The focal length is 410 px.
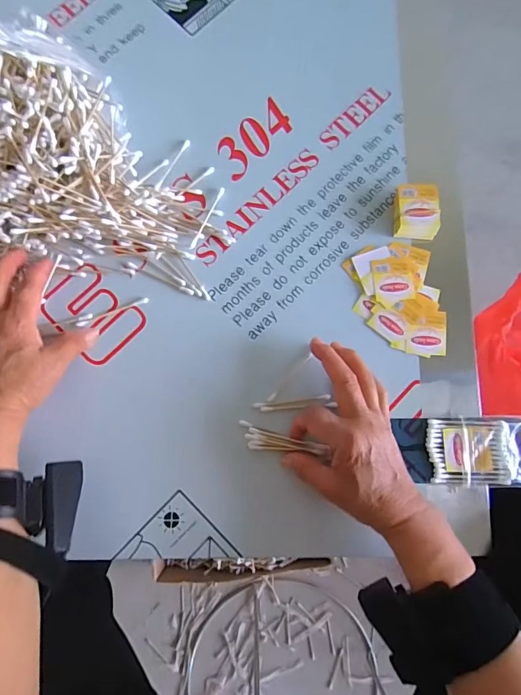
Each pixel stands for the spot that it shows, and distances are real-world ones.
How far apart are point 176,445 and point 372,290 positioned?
9.75 inches

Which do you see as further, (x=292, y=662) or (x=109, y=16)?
(x=292, y=662)

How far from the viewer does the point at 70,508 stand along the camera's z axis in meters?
0.336

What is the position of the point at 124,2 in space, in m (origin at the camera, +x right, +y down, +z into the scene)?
(-0.152, -0.386, 0.462)

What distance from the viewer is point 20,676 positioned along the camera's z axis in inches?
9.83

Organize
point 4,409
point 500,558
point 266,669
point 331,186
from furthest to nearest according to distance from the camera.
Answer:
1. point 266,669
2. point 331,186
3. point 500,558
4. point 4,409

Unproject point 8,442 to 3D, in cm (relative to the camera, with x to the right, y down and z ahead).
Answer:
(-19.9, 7.5, 32.6)

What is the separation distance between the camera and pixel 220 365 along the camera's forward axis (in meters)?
0.411

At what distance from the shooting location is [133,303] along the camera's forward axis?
0.408 metres

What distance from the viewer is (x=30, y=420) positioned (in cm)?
37.7

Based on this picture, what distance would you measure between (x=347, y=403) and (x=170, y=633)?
0.677 metres

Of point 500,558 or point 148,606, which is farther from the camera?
point 148,606

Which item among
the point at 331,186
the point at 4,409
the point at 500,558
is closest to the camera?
the point at 4,409

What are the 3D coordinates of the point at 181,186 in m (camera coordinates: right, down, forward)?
(-0.082, -0.167, 0.428)

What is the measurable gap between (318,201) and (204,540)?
0.350 meters

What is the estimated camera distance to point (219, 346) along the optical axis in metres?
0.413

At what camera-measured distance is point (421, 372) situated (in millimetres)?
407

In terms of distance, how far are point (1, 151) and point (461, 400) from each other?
482mm

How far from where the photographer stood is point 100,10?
46.2cm

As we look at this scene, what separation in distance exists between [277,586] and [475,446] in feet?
1.841

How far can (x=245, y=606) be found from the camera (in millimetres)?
773

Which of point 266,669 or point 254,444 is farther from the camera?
point 266,669

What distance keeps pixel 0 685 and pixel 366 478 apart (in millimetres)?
264
